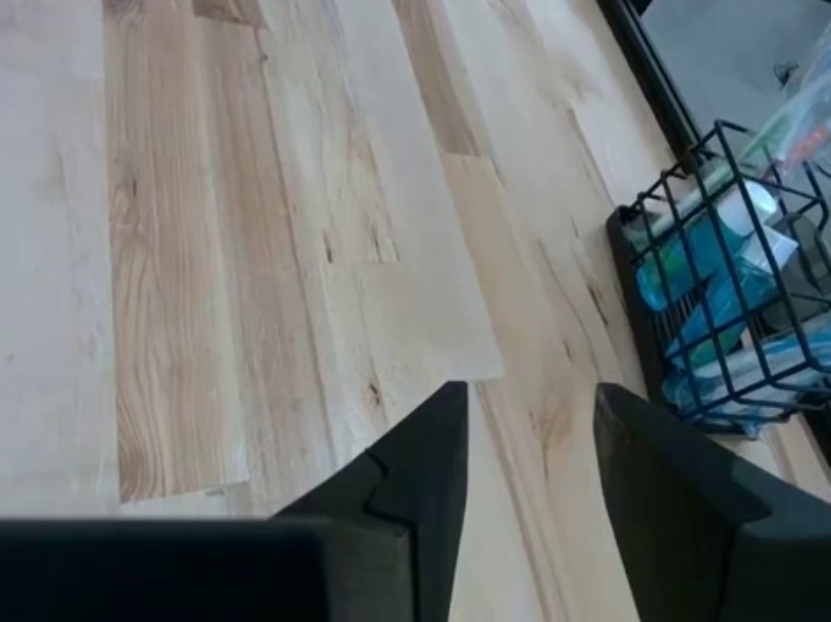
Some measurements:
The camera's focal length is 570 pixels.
The caddy at pixel (728, 290) is positioned to the gripper's right.
The caddy at pixel (728, 290) lies ahead of the gripper tips, along the gripper axis, by 0.199 metres.
